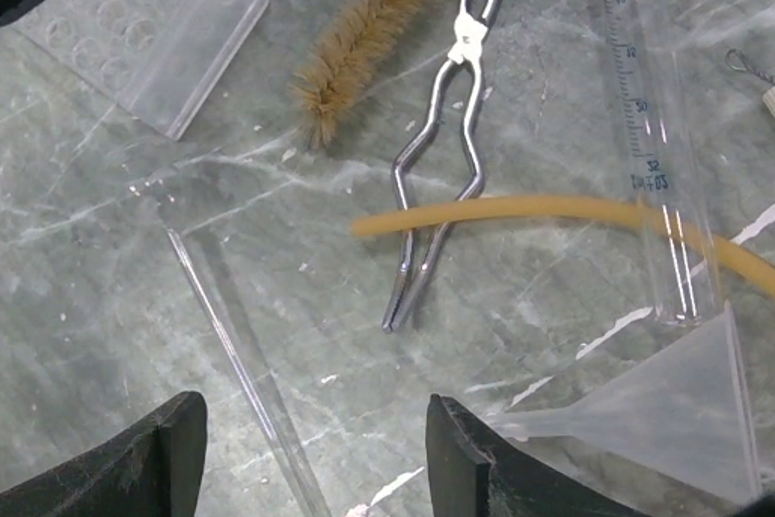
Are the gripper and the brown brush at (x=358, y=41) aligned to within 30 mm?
Yes.

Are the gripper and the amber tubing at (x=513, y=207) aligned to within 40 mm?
No.

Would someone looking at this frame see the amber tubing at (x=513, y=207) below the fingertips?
No.

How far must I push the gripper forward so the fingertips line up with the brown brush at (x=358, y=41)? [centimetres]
16.6 cm along the approach axis.

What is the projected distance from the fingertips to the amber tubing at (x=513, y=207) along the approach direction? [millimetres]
Roughly 104 mm ahead of the tips.

